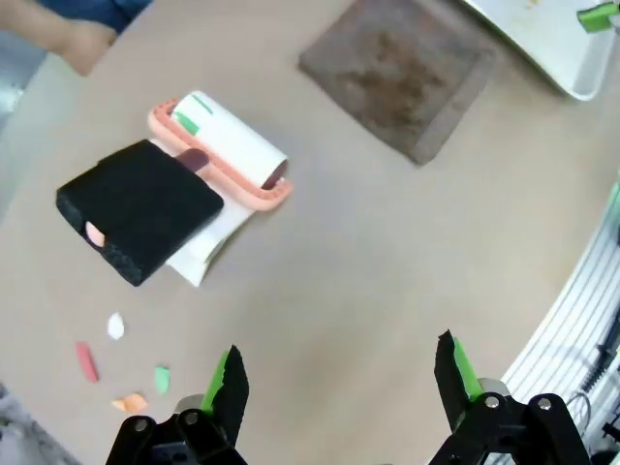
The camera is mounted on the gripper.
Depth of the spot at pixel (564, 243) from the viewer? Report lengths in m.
around 0.350 m

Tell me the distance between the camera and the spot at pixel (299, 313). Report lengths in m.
around 0.335 m

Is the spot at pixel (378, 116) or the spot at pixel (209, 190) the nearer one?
the spot at pixel (209, 190)

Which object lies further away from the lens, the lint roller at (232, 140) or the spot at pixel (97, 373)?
the spot at pixel (97, 373)

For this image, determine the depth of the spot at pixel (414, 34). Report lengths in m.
around 0.318 m

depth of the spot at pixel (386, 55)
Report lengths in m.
around 0.314 m

